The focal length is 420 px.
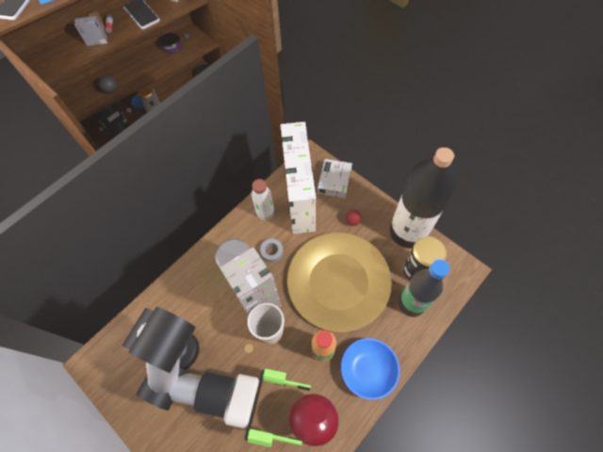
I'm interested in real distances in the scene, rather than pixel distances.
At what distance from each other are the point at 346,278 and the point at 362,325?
0.11 metres

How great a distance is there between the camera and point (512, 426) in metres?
1.60

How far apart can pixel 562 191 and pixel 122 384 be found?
6.869 feet

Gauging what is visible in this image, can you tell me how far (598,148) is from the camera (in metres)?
2.15

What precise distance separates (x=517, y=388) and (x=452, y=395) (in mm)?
262

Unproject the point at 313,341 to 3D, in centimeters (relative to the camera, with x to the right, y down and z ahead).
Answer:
(2.2, 22.0, 79.2)

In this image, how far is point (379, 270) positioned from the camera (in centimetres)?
93.7

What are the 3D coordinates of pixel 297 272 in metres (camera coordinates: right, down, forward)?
(-0.010, 0.106, 0.941)

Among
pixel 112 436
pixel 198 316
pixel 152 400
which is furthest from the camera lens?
pixel 198 316

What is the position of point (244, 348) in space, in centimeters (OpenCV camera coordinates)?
(-12.1, 26.1, 88.1)

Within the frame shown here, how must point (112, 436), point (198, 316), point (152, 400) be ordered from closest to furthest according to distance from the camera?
point (152, 400), point (112, 436), point (198, 316)

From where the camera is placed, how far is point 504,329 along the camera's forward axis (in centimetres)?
176.1

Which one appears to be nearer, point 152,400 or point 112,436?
point 152,400

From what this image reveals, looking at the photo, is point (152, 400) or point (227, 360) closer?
point (152, 400)

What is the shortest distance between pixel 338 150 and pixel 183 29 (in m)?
0.93

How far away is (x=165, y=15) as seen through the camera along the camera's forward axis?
1492mm

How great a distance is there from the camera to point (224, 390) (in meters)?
0.73

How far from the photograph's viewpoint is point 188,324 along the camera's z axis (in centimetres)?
60.0

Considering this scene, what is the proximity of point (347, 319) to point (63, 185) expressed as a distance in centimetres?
63.3

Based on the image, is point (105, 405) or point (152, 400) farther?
point (105, 405)

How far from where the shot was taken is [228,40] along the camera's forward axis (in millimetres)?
1626

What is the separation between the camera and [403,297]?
86.1 cm

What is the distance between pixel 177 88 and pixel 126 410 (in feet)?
4.74
